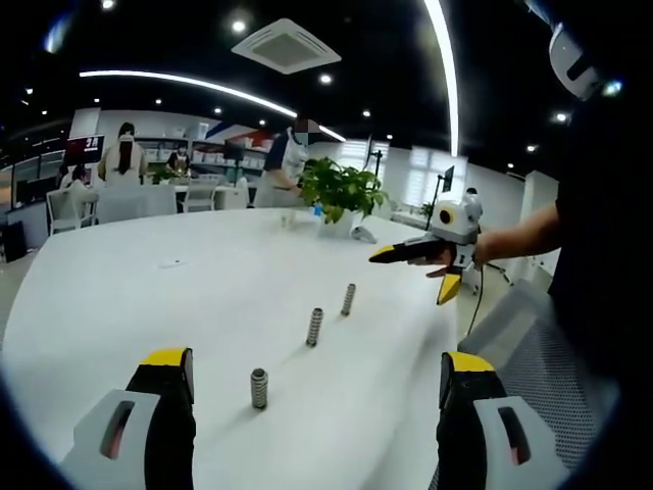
range the point at <489, 128> to the point at <297, 278> (metres): 4.34
depth gap the point at <258, 80> vs the point at <204, 321> (metres): 2.67
the point at <405, 130> z-depth (metres): 4.03
depth gap the point at <297, 278> vs the point at <295, 401> (metres): 0.30
